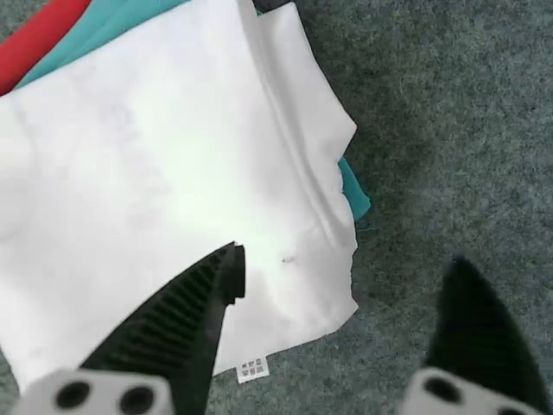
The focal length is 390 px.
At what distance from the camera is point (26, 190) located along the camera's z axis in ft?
0.535

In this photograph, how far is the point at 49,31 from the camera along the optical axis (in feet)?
0.623

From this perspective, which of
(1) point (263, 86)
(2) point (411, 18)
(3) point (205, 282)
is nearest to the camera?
(3) point (205, 282)

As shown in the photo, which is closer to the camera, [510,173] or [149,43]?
[149,43]

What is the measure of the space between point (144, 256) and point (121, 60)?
7.9cm

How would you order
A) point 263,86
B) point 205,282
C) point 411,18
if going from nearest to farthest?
point 205,282, point 263,86, point 411,18

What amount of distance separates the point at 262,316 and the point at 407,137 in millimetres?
123

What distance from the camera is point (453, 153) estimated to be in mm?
213

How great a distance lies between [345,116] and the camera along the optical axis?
14.6cm

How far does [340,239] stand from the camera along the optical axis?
0.512ft

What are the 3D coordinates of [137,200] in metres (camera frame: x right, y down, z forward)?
(-0.055, -0.001, 0.160)

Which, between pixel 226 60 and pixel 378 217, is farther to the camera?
pixel 378 217

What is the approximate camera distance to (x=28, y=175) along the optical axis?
16.2cm

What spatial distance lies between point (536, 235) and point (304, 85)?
0.541 feet

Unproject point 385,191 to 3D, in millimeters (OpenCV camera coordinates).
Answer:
(62, -6, 215)

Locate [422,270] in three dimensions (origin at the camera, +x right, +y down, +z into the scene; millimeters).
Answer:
(84, 38, 219)

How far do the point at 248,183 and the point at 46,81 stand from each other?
0.091m

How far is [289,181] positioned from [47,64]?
123 millimetres

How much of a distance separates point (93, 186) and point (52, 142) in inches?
0.94

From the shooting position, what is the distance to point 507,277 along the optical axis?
22.1 cm

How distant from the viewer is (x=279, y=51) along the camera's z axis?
0.145m

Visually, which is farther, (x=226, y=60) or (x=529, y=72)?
(x=529, y=72)

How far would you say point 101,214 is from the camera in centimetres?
16.2
